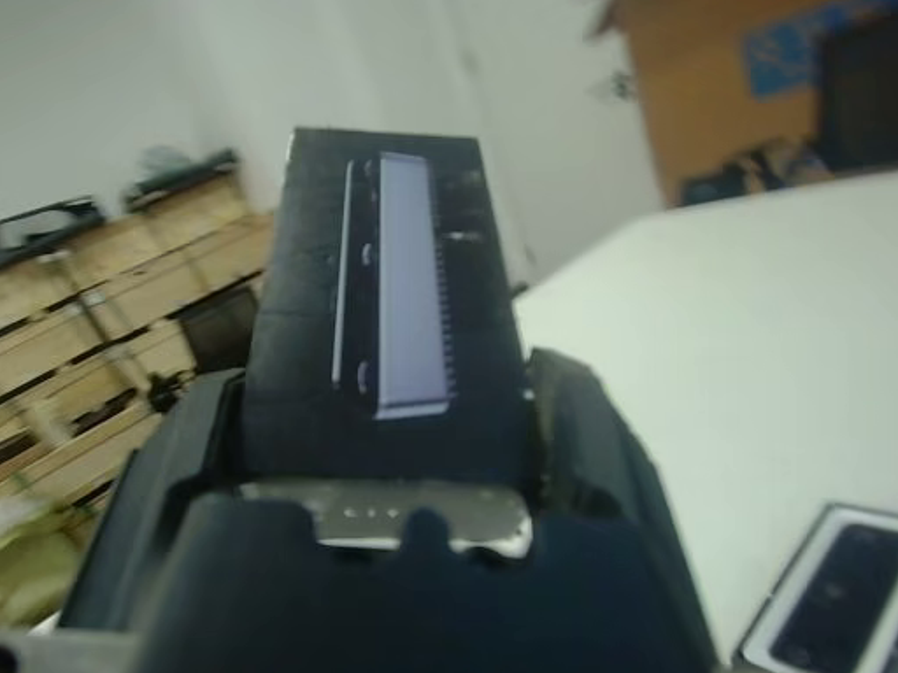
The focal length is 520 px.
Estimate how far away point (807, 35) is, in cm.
126.1
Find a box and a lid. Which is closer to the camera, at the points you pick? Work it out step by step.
Box: at (846, 598), depth ≈ 20.5 cm
Lid: at (388, 281), depth ≈ 11.0 cm
Depths: 11.0 < 20.5
Answer: lid
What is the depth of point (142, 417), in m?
2.262
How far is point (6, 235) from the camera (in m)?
2.015
